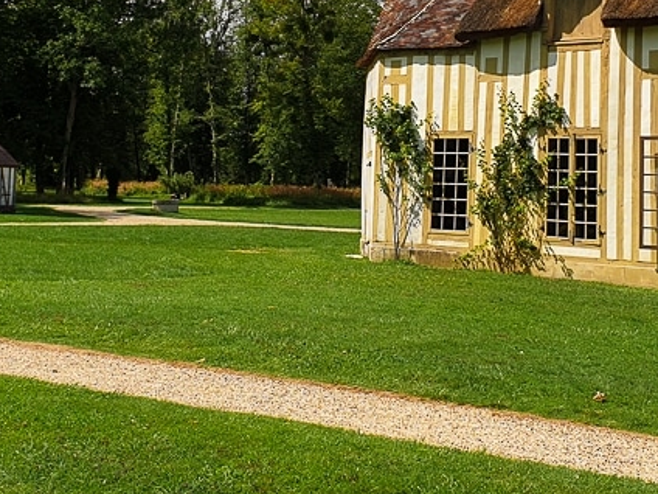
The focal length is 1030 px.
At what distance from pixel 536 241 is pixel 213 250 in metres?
7.13

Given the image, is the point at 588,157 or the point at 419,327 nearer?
the point at 419,327

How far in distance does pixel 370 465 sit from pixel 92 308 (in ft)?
22.7

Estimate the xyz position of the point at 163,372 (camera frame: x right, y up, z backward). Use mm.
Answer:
(-1521, -1126, -9914)

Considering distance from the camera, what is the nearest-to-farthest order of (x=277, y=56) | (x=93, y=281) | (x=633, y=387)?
1. (x=633, y=387)
2. (x=93, y=281)
3. (x=277, y=56)

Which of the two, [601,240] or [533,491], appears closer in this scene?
[533,491]

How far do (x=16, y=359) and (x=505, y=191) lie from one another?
1030 centimetres

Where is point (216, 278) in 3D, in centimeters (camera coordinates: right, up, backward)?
(-176, -46, -1665)

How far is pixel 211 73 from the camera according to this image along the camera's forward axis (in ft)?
201

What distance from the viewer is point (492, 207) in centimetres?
1846

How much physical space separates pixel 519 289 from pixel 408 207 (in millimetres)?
4451

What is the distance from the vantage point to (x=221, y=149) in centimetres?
6111

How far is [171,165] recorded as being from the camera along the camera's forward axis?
5948 centimetres

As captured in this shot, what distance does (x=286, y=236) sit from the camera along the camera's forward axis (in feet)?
89.8

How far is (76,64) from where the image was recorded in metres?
45.3

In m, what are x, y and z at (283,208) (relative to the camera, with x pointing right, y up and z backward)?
(-2.09, 1.84, -48.21)

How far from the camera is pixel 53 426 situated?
7.74 metres

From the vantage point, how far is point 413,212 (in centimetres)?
1994

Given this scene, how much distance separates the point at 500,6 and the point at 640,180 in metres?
4.21

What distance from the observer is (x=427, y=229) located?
64.9 feet

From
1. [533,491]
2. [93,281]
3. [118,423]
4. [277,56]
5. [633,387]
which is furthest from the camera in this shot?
[277,56]

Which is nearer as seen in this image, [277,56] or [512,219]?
[512,219]

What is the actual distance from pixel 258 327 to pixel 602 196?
7637mm
